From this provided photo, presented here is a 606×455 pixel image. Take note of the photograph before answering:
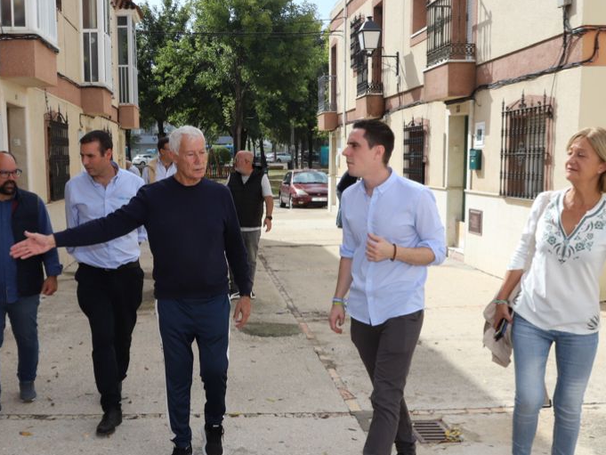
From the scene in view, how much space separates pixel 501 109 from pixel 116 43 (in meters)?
11.6

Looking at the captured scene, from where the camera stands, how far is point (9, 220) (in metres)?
4.62

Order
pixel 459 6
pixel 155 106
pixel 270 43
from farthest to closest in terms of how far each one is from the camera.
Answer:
1. pixel 155 106
2. pixel 270 43
3. pixel 459 6

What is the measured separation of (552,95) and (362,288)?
20.8 ft

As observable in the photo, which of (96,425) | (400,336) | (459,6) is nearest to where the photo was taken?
(400,336)

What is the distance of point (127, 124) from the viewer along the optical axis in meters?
19.3

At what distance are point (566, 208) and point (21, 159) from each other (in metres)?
8.15

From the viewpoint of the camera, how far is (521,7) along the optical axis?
1007 centimetres

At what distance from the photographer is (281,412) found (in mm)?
4960

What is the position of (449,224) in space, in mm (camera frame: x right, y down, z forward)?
(2484, -36, 13022)

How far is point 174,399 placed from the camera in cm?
399

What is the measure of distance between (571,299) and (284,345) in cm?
362

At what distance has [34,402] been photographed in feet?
16.3

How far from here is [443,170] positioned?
13.2 m

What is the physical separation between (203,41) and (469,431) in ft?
96.1

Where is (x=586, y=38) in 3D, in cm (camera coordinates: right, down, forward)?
(305, -204, 854)

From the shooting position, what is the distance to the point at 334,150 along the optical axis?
23057 mm

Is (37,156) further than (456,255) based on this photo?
No

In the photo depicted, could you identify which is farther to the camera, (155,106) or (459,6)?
(155,106)

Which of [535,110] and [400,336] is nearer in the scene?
[400,336]

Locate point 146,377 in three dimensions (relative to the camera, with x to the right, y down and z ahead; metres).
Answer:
(-1.22, 1.18, 5.65)

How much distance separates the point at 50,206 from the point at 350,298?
28.1 feet

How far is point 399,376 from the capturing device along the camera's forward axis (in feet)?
12.0
